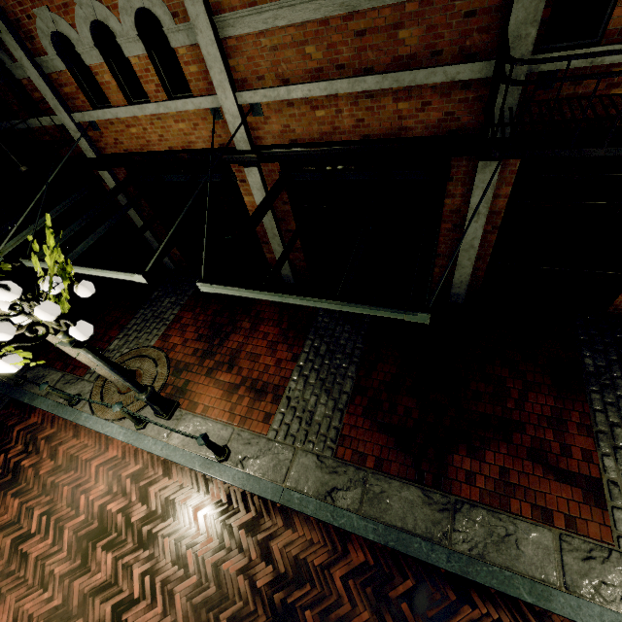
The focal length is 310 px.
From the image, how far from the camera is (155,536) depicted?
5094 mm

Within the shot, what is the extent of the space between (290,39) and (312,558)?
7321 millimetres

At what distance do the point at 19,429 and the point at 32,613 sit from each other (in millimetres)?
3747

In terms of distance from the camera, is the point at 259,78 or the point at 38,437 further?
the point at 38,437

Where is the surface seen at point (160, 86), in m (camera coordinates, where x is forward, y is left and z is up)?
(5.36, 2.59, 3.87)

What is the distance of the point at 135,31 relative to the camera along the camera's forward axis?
4801 millimetres

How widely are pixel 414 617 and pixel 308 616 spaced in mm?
1373

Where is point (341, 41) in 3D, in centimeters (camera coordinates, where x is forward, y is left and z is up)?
(408, -40, 354)

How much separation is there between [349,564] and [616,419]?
4600 millimetres

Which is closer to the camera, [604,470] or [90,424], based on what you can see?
[604,470]

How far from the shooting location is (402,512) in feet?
14.9

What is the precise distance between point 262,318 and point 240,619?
205 inches

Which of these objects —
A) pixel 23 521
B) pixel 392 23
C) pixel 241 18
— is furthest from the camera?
pixel 23 521

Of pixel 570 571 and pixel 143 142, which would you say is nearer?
pixel 570 571

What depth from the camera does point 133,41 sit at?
16.1ft

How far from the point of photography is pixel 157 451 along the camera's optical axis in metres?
5.86

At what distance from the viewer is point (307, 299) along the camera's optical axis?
369 cm

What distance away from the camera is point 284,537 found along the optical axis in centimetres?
475

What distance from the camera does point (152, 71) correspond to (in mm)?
5211

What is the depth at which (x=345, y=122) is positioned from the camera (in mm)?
4840

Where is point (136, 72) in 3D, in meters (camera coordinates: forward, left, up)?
(5.31, 2.98, 4.08)

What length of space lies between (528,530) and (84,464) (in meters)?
7.66

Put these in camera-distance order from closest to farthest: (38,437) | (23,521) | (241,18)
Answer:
(241,18), (23,521), (38,437)
